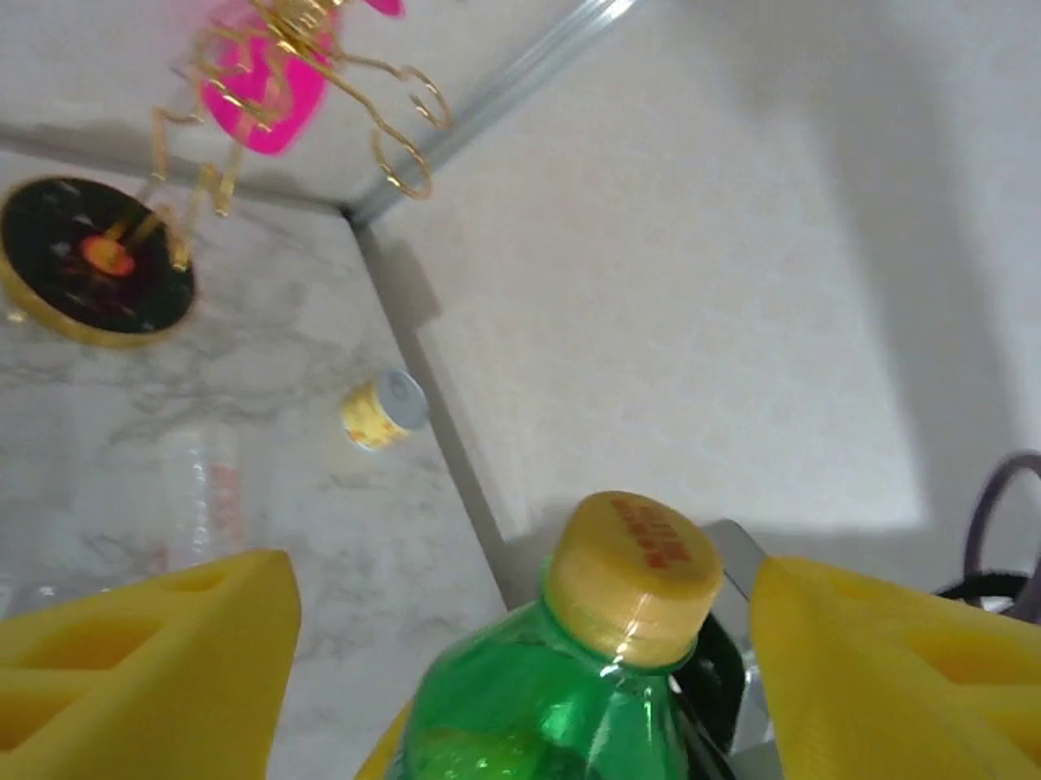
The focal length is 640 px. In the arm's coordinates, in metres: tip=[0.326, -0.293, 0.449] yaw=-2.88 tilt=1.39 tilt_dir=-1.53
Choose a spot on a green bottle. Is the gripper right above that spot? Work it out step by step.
Green bottle: at (555, 694)
Where the gripper would land: left of the image
Offset right in the image ~ 0.022 m
Offset up in the image ~ -0.008 m
Image right, in the arm's axes = (cos(yaw), sin(yaw)) = (cos(-2.88), sin(-2.88)) = (-0.966, -0.259)
Image up, in the arm's axes = (-sin(yaw), cos(yaw)) = (0.259, -0.966)
Move = offset right * image right + offset up * image up = 0.022 * (-0.966, -0.259) + (-0.008) * (0.259, -0.966) = (-0.023, 0.002) m
Target = tip + move = (0.326, -0.293) + (-0.023, 0.002) = (0.303, -0.291) m
Distance to move = sqrt((-0.023)**2 + 0.002**2) = 0.023 m
Lined up (within 0.02 m)? 0.023 >= 0.02, so no
